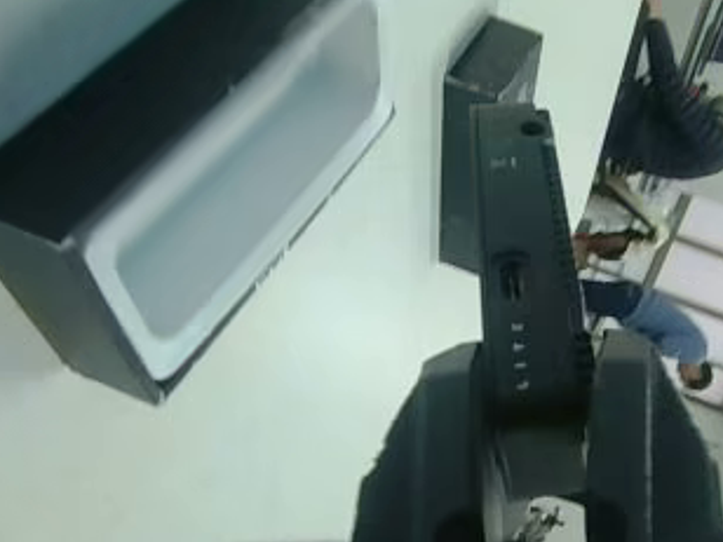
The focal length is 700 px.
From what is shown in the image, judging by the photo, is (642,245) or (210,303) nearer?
(210,303)

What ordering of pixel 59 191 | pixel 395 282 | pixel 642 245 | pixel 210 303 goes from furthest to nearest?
pixel 642 245
pixel 395 282
pixel 210 303
pixel 59 191

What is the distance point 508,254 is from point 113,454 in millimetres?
115

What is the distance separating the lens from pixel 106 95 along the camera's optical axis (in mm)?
140

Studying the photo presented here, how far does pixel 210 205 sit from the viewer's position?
0.171 metres

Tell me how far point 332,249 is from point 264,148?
0.272 feet

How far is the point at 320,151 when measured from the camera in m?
0.187

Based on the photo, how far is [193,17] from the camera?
0.508 ft

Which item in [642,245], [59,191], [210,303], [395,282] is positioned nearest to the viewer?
[59,191]

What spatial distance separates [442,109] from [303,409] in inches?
5.54

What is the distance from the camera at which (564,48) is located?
0.496 m

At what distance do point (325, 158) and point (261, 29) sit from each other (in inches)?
1.54

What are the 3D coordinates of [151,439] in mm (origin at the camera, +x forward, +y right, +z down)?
(198, -54, 45)

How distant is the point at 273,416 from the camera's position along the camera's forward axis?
26.2cm

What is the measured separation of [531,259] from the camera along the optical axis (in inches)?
4.87

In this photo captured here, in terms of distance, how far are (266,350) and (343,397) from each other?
0.092m

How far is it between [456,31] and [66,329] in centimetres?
21.2

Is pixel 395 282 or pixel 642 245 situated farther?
pixel 642 245

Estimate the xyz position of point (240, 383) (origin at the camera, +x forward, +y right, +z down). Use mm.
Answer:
(232, -37, 36)

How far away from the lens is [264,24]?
154 mm

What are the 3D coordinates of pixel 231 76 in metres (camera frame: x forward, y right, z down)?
(0.145, -0.022, -0.035)

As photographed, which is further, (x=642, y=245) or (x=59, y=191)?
(x=642, y=245)

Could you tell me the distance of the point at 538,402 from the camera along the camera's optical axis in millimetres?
103
